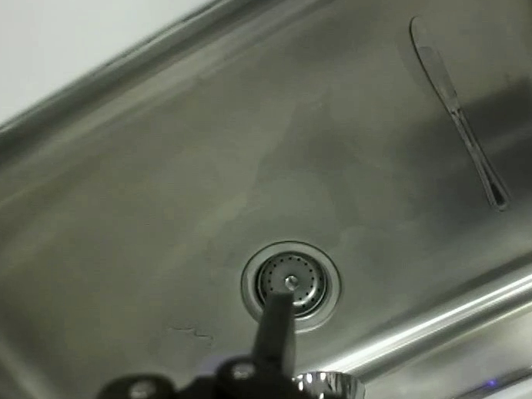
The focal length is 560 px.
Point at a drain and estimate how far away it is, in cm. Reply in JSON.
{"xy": [292, 281], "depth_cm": 65.5}
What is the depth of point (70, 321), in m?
0.656
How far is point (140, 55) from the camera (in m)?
0.425
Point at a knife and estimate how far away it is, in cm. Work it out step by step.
Pixel: (461, 115)
Opposite edges: (411, 20), (502, 209)
Size in the image = √((502 − 411)² + (209 − 20)²) = 210 px
Physical size ≈ 22.2 cm
Depth = focal length × physical size ÷ size in the image = 560 × 22.2 ÷ 210 = 59.2 cm
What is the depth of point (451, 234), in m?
0.636
